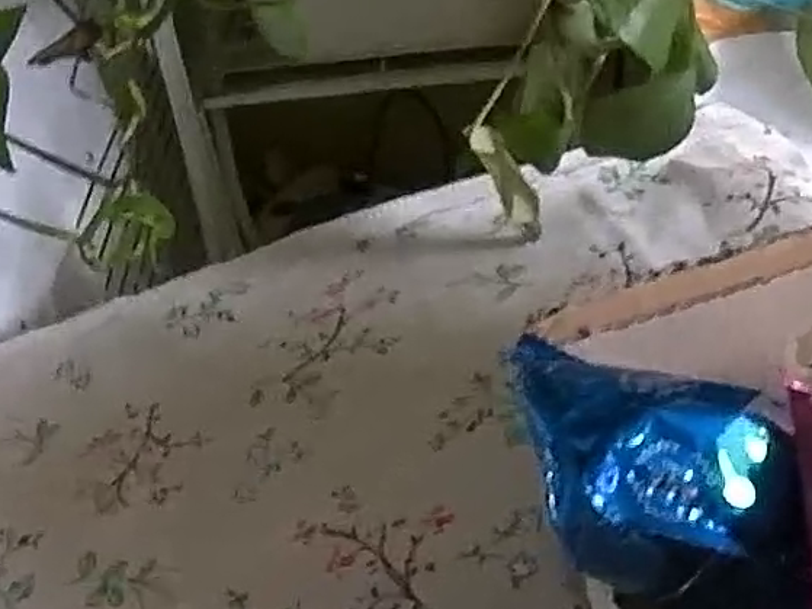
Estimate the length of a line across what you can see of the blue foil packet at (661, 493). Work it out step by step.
Physical span ≈ 5.1 cm
Edge pixels: (637, 596), (689, 378)
Span in the image = √((689 − 637)² + (596 − 378)²) = 224 px
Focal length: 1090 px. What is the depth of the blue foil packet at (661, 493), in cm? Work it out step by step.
Distance from the camera = focal length × physical span / span in the image = 1090 × 5.1 / 224 = 24.8 cm
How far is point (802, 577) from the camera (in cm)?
23.4
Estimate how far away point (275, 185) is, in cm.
86.8
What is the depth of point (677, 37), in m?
0.39
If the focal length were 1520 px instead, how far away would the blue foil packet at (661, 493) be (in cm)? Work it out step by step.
Distance from the camera = focal length × physical span / span in the image = 1520 × 5.1 / 224 = 34.6 cm
